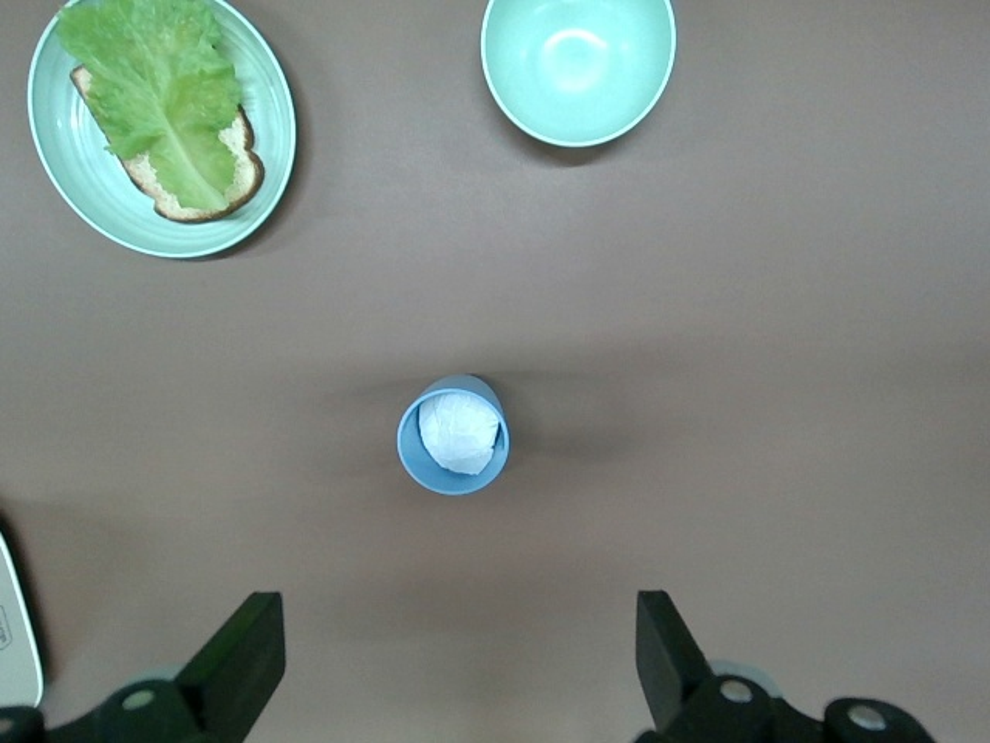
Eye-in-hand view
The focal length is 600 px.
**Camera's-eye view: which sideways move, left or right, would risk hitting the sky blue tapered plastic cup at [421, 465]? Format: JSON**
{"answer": "left"}

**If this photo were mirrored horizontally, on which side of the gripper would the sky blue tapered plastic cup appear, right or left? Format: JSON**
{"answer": "right"}

